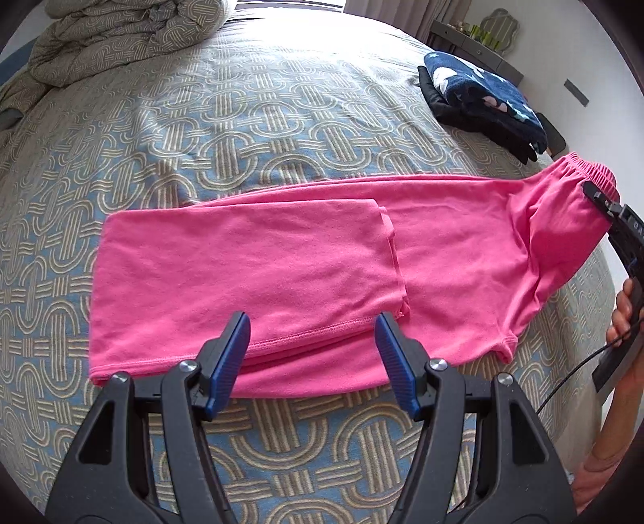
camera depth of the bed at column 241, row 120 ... 26.9 centimetres.
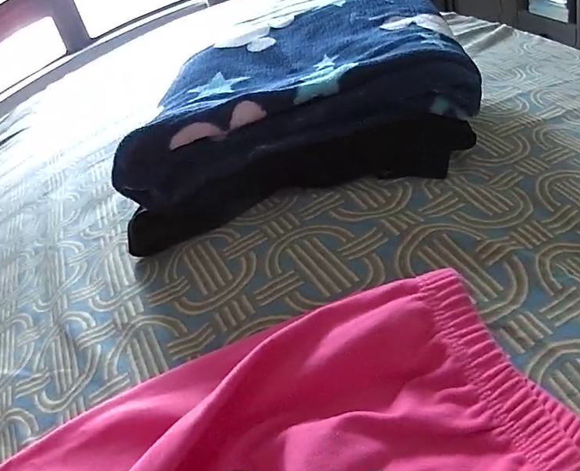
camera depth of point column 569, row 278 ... 25.2 centimetres.
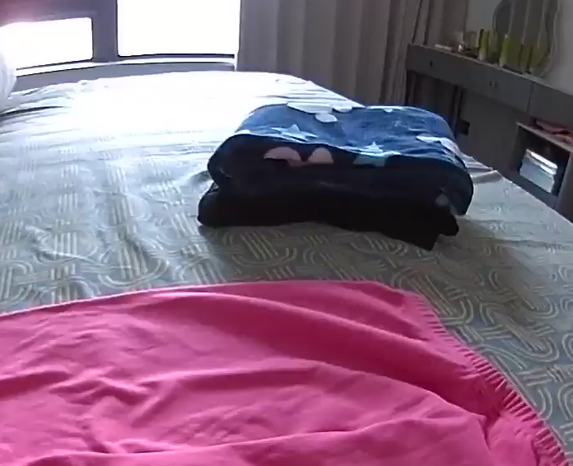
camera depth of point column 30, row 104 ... 123.3 centimetres.
